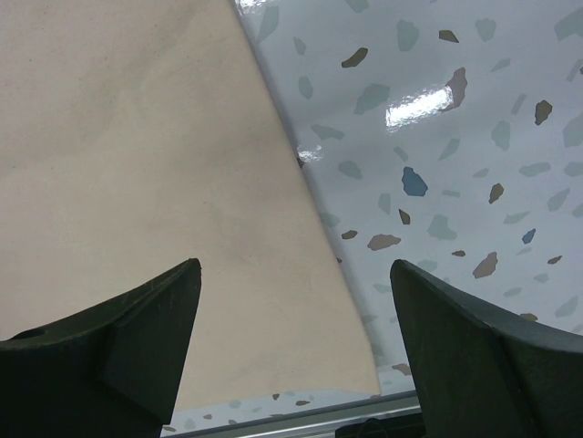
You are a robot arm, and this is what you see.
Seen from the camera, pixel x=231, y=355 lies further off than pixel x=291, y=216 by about 69 mm.
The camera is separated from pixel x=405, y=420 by 324 mm.
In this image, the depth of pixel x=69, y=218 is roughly 235 mm.
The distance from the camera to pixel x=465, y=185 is 211 mm.
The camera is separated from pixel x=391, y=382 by 307 mm.
